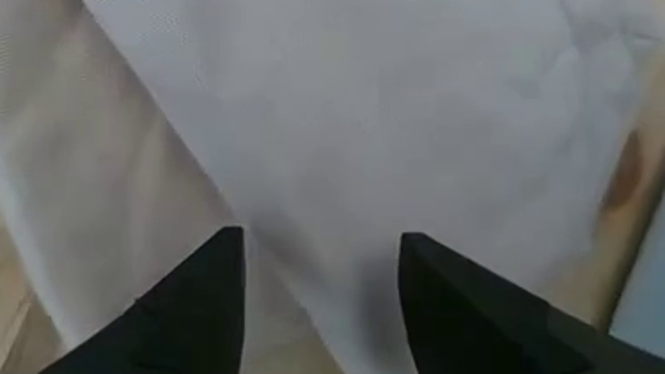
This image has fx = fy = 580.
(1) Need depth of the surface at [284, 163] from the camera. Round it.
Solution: approximately 13 cm
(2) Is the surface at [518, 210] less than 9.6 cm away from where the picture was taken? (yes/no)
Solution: no
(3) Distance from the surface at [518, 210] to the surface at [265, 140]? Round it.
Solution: approximately 7 cm
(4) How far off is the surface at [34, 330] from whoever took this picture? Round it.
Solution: approximately 12 cm
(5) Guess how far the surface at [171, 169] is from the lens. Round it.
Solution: approximately 12 cm
